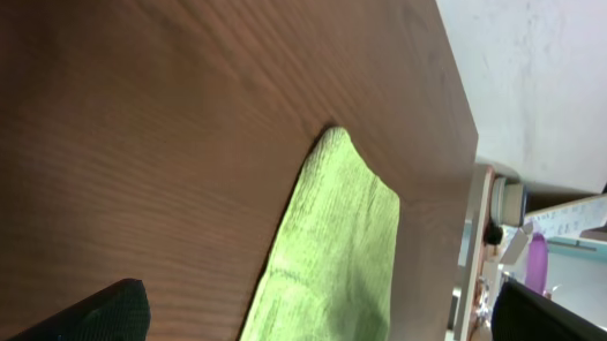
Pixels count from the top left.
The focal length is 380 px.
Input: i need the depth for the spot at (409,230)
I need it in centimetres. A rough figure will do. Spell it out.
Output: Sixty-one centimetres.
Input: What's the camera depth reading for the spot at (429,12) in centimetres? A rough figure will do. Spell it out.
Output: Fifty-nine centimetres.
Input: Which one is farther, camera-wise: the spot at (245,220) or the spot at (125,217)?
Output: The spot at (245,220).
